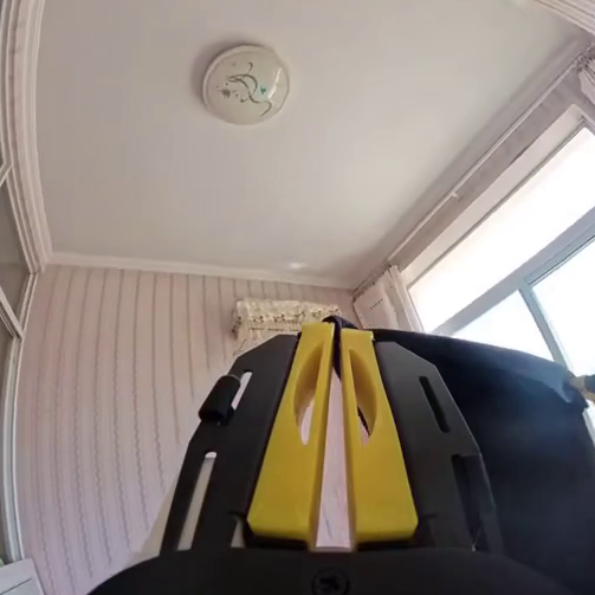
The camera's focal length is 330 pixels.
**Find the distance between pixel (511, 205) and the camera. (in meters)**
around 2.127 m

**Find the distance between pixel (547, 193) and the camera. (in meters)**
around 1.895 m

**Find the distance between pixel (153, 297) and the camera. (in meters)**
around 2.438 m

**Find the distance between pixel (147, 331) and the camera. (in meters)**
around 2.271 m

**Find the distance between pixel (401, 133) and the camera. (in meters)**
around 1.883 m

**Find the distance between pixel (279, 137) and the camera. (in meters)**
around 1.846 m

